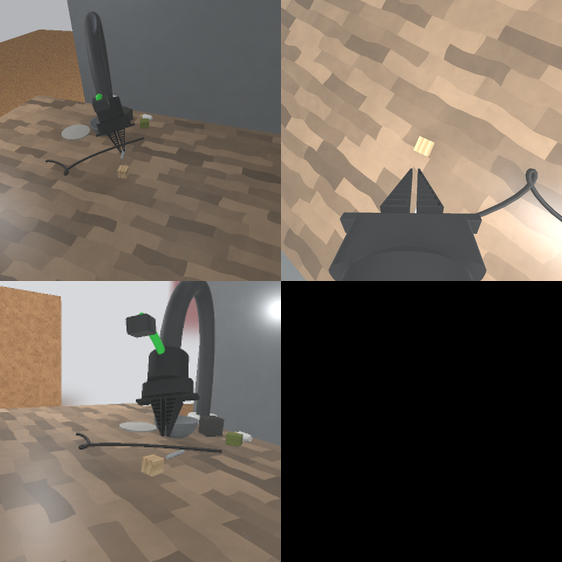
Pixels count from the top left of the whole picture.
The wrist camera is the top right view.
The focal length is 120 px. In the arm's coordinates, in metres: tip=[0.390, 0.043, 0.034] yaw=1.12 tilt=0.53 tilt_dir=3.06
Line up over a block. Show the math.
Block: at (424, 146)
Where the gripper would land: (422, 165)
Gap right in the image ≈ 0.007 m
Gap up in the image ≈ 0.033 m
Image right, in the arm's axes = (cos(yaw), sin(yaw)) = (cos(1.12), sin(1.12)) = (0.436, 0.900)
Image up, in the arm's axes = (-sin(yaw), cos(yaw)) = (-0.900, 0.436)
Move = gap right × image right + gap up × image up = 0.007 × (0.436, 0.900) + 0.033 × (-0.900, 0.436) = (-0.027, 0.021) m
Goal = tip + move = (0.390, 0.043) + (-0.027, 0.021) = (0.363, 0.064) m
Length of the move = √((-0.027)² + 0.021²) = 0.034 m
Lined up already (within 0.02 m)? 0.034 ≥ 0.02, so no
